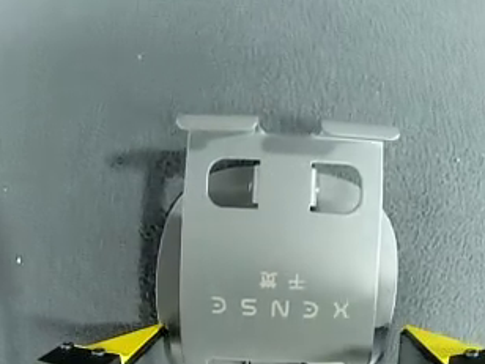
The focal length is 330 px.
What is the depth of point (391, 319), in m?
0.111
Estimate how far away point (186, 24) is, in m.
0.113
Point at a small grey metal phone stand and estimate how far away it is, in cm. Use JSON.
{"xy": [277, 259], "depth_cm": 9.4}
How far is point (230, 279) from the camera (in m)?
0.093
